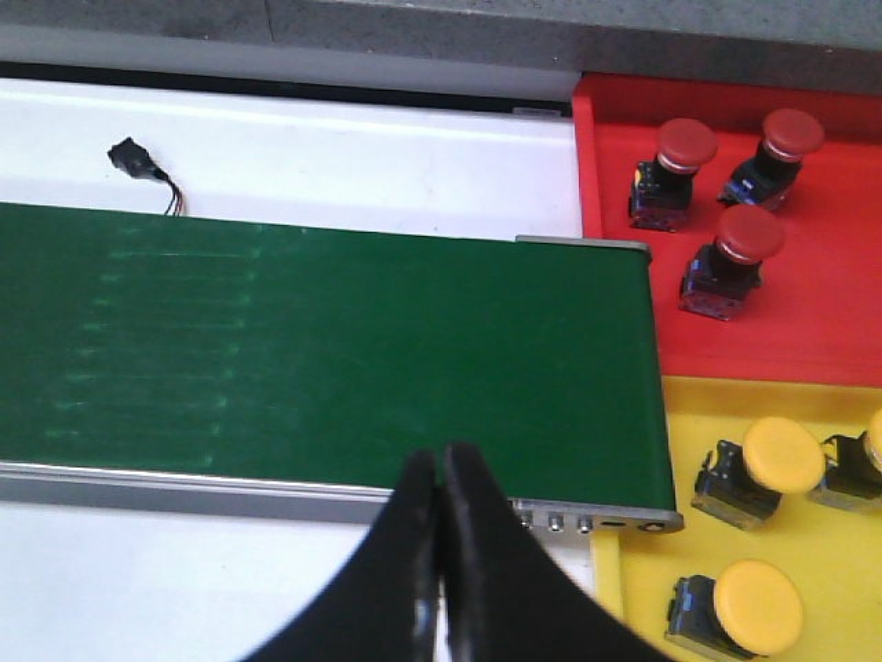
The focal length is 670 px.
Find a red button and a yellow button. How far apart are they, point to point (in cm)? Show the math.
Red button: at (686, 144), depth ≈ 42.0 cm
Yellow button: at (758, 606), depth ≈ 28.5 cm
Offset in the image plane ≈ 22.8 cm
Depth offset = 42.0 − 28.5 = 13.5 cm
Straight-line distance = √(offset in the image plane² + depth offset²) = √(22.8² + 13.5²) = 26.5 cm
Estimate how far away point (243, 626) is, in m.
0.341
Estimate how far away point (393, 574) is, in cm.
7.6
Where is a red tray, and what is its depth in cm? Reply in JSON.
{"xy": [809, 327], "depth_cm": 44.4}
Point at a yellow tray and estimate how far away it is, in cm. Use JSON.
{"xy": [828, 550], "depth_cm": 36.9}
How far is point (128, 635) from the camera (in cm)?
33.6
